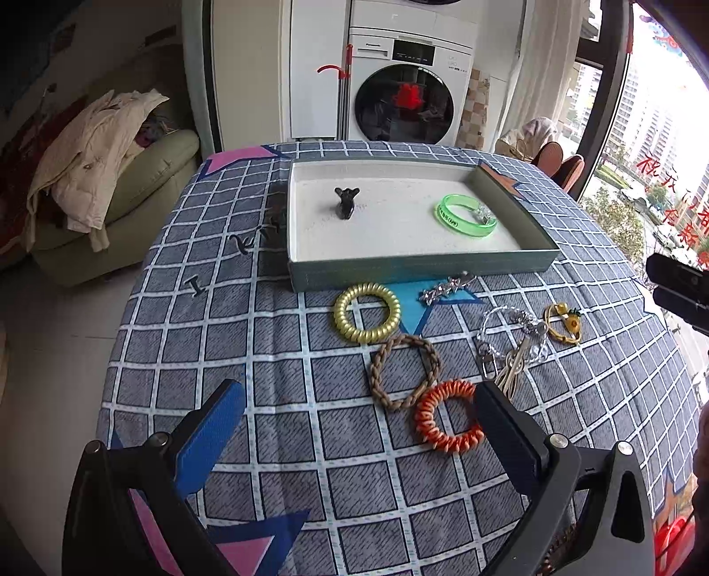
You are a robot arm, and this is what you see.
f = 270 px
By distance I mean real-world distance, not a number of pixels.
distance from the point at [559, 214] to the point at [356, 472] is roughly 50.3 cm
The z-distance from the camera to the point at [286, 203] is 31.3 cm.
The segment joining the point at [410, 519] and the point at [527, 160] has a length of 124.1 cm.
Relative to the point at [356, 472], the point at [480, 118] is further back by 98.7 cm.
From the camera's viewpoint, the farther of the point at [527, 160] and the point at [559, 214] is the point at [527, 160].
Of the point at [530, 285] and the point at [410, 519], nearest the camera position is the point at [410, 519].
From the point at [480, 118] to the point at [286, 203] it is 142.4 cm.
